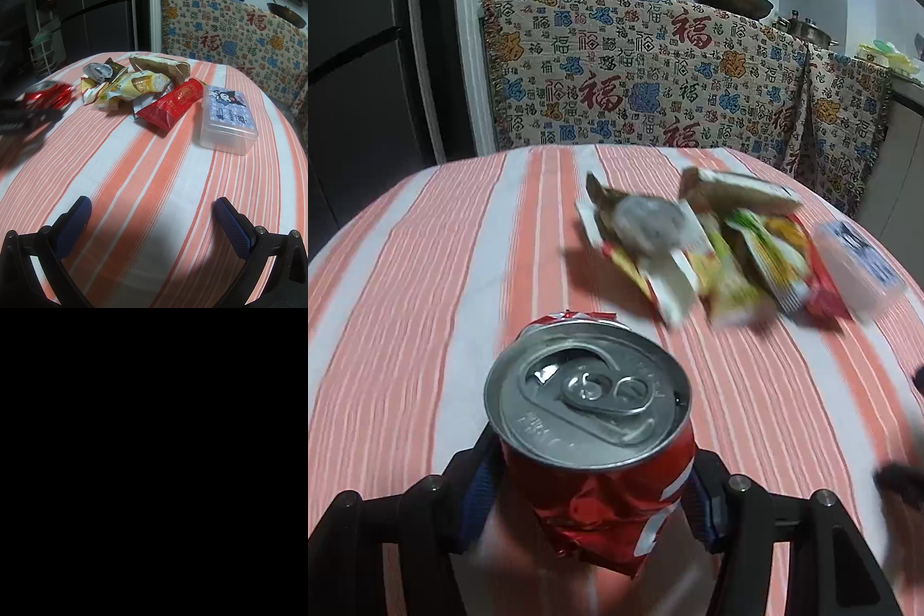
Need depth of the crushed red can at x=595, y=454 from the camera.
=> 6.3 cm
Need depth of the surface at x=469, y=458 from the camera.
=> 8.1 cm
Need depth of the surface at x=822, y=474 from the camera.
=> 10.6 cm
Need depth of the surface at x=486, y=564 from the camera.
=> 8.0 cm
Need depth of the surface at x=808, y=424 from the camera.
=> 12.4 cm
